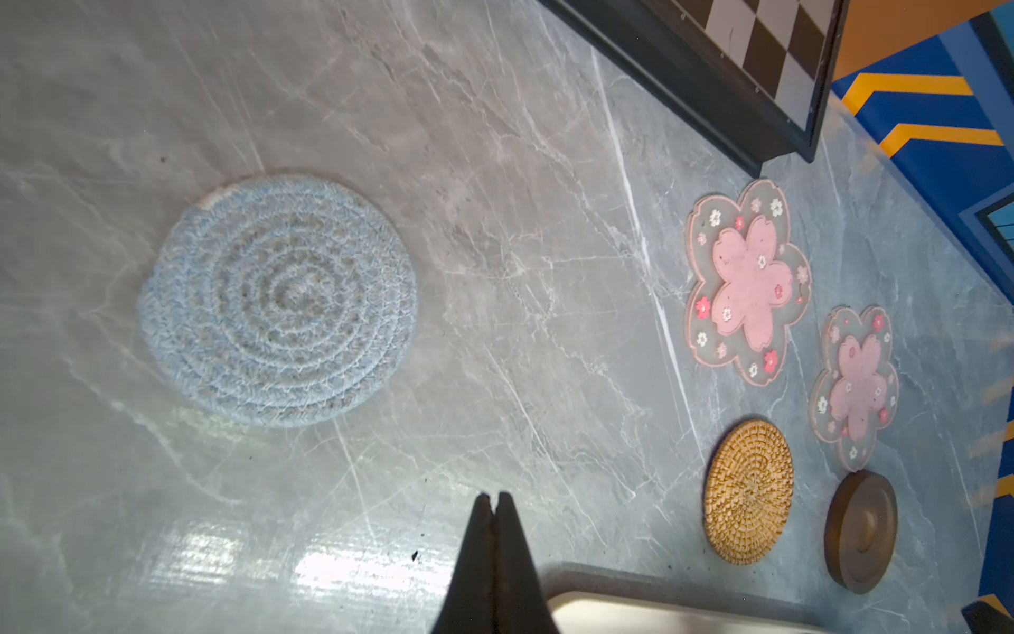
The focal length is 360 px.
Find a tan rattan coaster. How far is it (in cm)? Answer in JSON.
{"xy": [748, 490], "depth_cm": 28.5}
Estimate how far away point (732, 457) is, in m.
0.275
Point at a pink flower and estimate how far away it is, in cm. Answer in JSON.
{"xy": [748, 296], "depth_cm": 28.4}
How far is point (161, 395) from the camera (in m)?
0.146
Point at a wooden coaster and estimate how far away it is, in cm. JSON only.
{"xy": [861, 531], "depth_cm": 34.8}
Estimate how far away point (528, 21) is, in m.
0.206
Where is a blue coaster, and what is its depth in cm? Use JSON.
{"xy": [276, 302], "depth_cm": 15.7}
